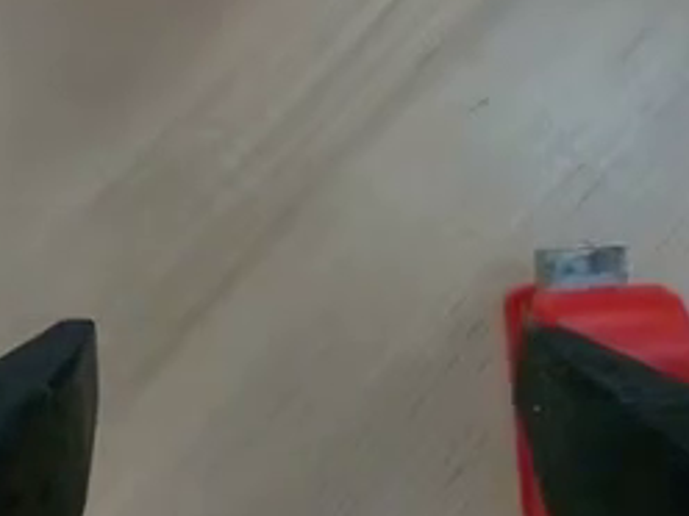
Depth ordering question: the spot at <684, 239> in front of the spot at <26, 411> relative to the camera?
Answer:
no
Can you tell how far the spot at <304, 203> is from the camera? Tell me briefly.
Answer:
It's 130 millimeters away.
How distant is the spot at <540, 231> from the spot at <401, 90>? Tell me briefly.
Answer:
Straight line: 29 millimeters.
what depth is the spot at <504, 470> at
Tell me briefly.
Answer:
Somewhere near 133 millimeters.
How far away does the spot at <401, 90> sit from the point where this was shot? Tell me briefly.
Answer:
Maybe 133 millimeters.
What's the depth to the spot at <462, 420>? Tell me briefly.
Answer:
Depth: 133 millimeters.
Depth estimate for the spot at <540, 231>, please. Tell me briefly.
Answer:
It's roughly 135 millimeters from the lens.
